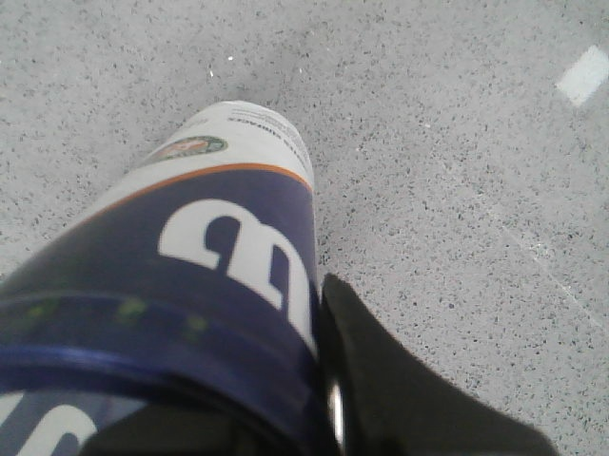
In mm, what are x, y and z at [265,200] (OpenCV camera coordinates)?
(-10, -2, 119)

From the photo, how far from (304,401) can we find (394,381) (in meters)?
0.016

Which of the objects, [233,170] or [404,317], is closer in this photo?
[233,170]

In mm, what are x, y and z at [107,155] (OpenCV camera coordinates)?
(-118, -31, 279)

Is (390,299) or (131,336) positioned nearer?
(131,336)

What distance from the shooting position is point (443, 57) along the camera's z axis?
0.318m

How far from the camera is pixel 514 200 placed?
0.310 metres

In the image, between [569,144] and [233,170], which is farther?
[569,144]

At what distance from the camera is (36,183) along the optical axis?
0.271 meters

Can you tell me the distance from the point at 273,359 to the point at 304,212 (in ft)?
0.212

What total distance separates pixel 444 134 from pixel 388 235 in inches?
3.09

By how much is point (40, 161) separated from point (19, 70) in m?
0.057

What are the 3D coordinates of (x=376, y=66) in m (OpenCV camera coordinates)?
(0.047, -0.094, 0.311)

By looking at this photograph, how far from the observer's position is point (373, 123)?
0.999 feet

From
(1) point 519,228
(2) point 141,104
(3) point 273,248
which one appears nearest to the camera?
(3) point 273,248

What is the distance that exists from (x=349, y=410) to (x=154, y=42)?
0.910 ft

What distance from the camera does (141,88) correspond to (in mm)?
287

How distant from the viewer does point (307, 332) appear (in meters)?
0.095

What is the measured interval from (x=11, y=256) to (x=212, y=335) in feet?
0.789

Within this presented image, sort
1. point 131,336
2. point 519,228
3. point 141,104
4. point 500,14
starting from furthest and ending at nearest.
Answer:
1. point 500,14
2. point 519,228
3. point 141,104
4. point 131,336

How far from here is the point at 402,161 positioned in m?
0.303

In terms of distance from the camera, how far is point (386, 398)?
69mm

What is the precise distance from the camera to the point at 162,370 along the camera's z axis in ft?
0.224
